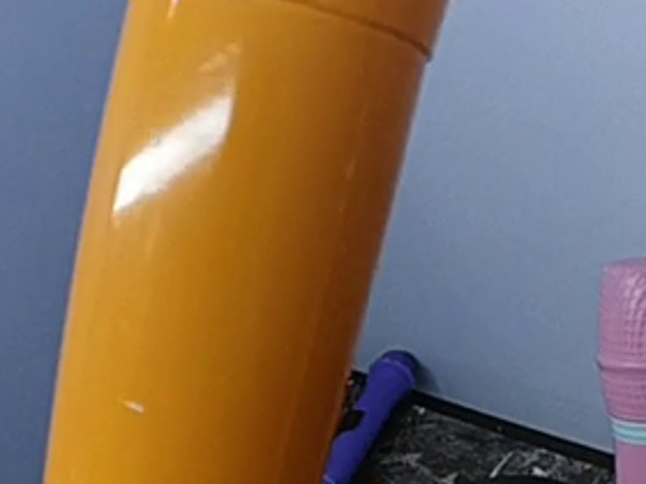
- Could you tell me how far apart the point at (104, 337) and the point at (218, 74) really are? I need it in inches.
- Around 1.1 inches
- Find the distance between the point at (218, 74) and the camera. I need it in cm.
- Around 6.8 centimeters
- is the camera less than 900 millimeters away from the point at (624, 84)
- Yes
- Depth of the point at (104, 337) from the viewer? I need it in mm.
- Around 74 millimeters
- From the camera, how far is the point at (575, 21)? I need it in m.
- Around 0.511 meters
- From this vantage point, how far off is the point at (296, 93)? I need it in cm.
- Around 6.8 centimeters
